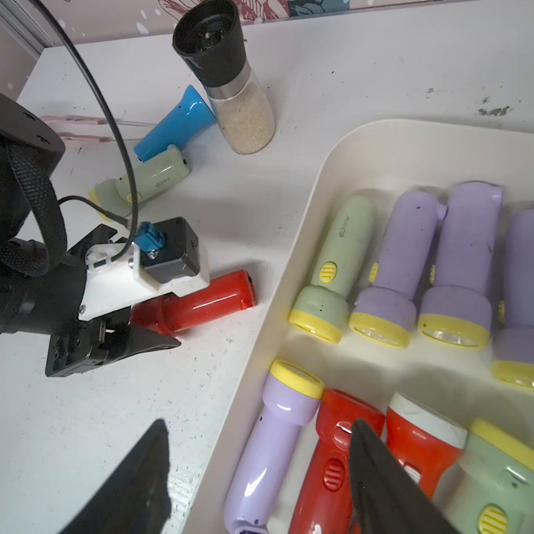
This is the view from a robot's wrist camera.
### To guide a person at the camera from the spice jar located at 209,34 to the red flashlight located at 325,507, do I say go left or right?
right

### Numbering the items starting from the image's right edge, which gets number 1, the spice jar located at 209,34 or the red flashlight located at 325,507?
the red flashlight

